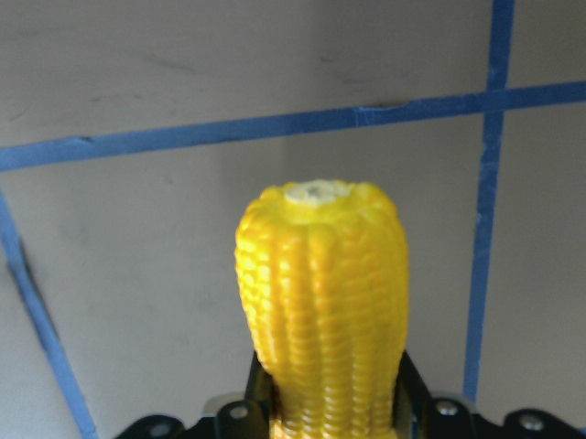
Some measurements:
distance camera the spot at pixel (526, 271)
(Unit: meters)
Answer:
Its depth is about 0.236 meters.
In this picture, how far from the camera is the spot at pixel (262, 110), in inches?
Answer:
7.5 inches.
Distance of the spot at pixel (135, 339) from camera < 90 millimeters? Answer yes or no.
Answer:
no
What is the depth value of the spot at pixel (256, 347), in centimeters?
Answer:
Depth: 13.5 centimeters.
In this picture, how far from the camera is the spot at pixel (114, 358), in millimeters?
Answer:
Close to 236 millimeters.
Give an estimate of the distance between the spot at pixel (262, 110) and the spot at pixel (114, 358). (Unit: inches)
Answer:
My estimate is 6.3 inches.
